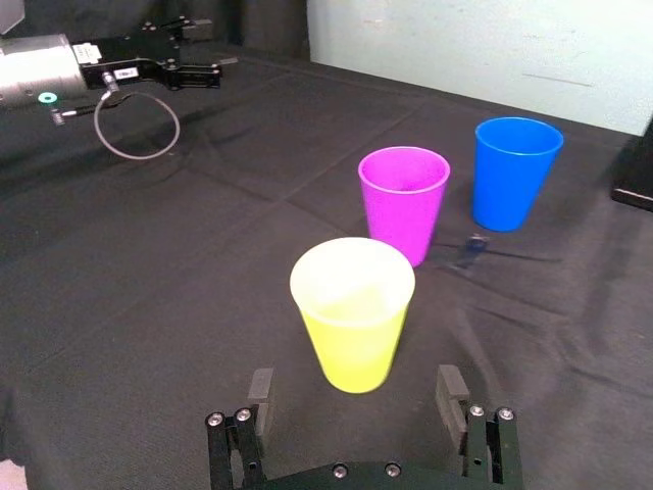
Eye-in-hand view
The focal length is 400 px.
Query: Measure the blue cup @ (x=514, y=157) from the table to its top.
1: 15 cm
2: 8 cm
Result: 2
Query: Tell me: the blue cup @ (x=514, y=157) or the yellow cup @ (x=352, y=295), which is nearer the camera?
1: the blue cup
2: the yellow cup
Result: 2
